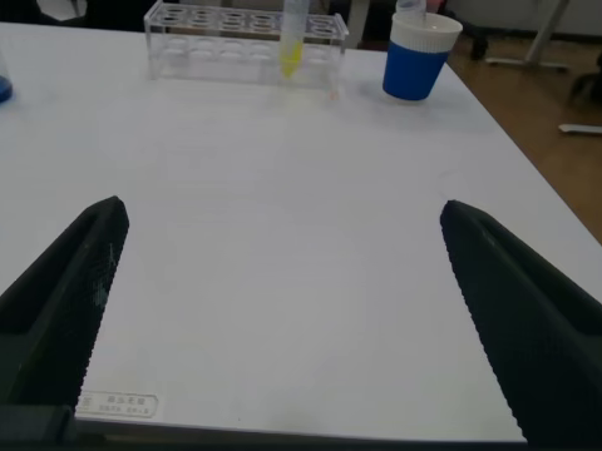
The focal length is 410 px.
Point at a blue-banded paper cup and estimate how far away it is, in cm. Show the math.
Location: (423, 41)
Edge pixels: (387, 52), (446, 60)
Size in pixels = sqrt((446 - 387)**2 + (60 - 52)**2) = 60 px
Real size ~ 6.6 cm
Distance from the camera = focal length * real size / size in pixels = 410 * 6.6 / 60 = 45.1 cm
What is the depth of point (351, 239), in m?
0.322
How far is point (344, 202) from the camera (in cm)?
35.5
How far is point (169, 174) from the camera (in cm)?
36.8
